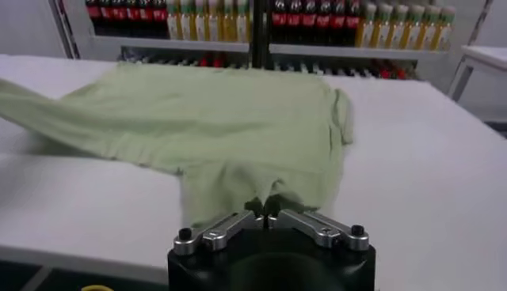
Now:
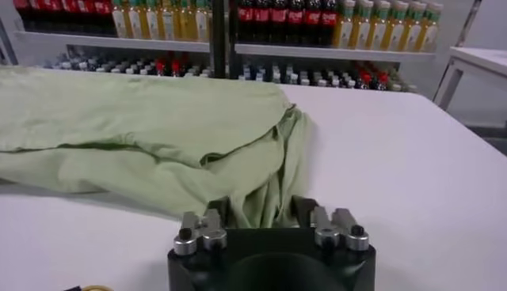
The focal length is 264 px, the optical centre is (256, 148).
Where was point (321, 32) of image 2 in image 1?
[345, 34]
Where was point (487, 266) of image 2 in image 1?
[446, 165]
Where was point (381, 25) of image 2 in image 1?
[399, 27]
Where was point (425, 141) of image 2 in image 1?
[423, 111]
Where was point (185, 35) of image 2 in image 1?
[227, 37]
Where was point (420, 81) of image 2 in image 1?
[435, 77]
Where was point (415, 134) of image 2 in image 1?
[417, 107]
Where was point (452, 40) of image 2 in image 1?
[464, 40]
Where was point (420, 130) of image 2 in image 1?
[421, 105]
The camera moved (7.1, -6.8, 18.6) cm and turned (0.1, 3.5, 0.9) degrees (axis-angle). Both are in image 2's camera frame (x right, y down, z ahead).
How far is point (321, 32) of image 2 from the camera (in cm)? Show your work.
Same point in image 1: (345, 34)
Lens distortion: small
With the camera's turn undone = (345, 34) rotated by (-0.1, -3.5, -0.9) degrees = (326, 35)
Disparity in x = 326 − 321 = 5 px, too small to triangulate
Depth ≈ 113.8 cm
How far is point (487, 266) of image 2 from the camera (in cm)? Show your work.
Same point in image 1: (446, 165)
Lens distortion: small
With the camera's turn undone = (446, 165) rotated by (-0.1, -3.5, -0.9) degrees = (423, 162)
Disparity in y = 162 − 266 = -104 px
Pixels from centre = 162 − 148 = 14 px
Depth = (focal length × move down − pixels from centre × move ahead) ÷ disparity = (264 × (-6.8) − 14 × 18.6) ÷ (-104) = (-1795.2 − 260.4) ÷ (-104) = -2055.6 ÷ (-104) = 19.8 cm
